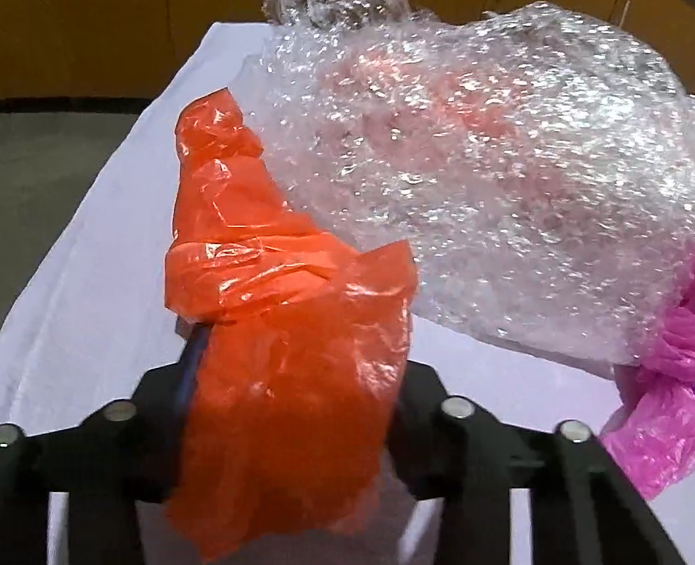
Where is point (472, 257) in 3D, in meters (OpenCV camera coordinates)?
(0.043, -0.008, 0.135)

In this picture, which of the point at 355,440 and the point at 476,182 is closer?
the point at 355,440

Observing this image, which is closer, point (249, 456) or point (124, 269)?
point (249, 456)

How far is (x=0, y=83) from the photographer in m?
0.809

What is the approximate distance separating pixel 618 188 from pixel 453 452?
3.94 inches

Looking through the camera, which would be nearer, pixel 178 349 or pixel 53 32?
pixel 178 349

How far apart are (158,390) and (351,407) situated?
0.137ft

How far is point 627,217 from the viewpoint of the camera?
0.114 meters

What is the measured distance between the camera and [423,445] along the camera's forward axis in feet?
0.250

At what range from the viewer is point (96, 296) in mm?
130

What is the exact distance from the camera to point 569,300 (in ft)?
0.446

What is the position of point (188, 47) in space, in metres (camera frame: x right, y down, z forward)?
(-0.387, -0.580, 0.835)

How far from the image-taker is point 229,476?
0.074 metres

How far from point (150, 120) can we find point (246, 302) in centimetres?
16.2

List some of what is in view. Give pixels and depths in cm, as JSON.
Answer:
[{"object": "crumpled orange plastic bag", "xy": [284, 362], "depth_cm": 8.8}]

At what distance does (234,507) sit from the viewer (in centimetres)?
7.3

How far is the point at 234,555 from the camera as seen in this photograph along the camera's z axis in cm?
9.4

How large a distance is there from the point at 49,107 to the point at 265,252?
1.406m
